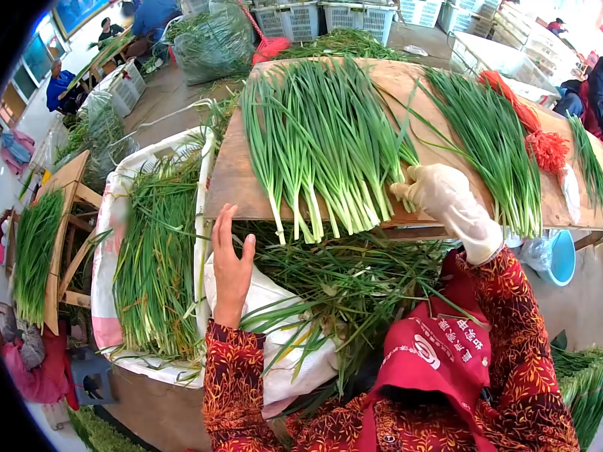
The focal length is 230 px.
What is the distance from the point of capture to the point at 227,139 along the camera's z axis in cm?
43.1

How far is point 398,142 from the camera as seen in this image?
0.338 meters

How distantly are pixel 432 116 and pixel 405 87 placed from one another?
10.8 cm

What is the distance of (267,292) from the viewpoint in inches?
14.52

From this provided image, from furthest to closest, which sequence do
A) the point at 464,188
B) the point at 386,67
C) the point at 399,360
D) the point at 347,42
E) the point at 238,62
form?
the point at 238,62 → the point at 347,42 → the point at 386,67 → the point at 464,188 → the point at 399,360

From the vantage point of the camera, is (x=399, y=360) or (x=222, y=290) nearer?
(x=399, y=360)

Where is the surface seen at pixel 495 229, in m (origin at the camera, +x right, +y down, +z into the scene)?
(0.221, 0.005, 0.196)

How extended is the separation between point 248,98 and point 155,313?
22.95 inches

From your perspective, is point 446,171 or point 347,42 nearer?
point 446,171

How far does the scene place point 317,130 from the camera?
14.79 inches

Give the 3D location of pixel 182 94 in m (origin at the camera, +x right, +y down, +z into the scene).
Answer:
(-0.895, -0.932, 1.314)

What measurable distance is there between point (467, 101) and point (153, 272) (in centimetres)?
91.1

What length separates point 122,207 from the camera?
0.696 meters

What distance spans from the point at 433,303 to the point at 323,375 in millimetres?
251

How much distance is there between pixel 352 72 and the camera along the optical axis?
43.9 centimetres

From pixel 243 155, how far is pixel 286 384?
1.310ft

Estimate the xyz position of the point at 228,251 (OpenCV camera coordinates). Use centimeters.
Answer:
(-10.4, 3.6, 31.6)

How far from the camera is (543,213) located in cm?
27.0

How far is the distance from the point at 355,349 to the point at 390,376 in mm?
211

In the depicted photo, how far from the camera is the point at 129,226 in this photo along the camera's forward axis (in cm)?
69.1

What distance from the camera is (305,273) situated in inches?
19.24

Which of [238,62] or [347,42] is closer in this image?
[347,42]

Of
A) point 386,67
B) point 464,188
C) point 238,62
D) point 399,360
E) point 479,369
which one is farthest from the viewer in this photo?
point 238,62
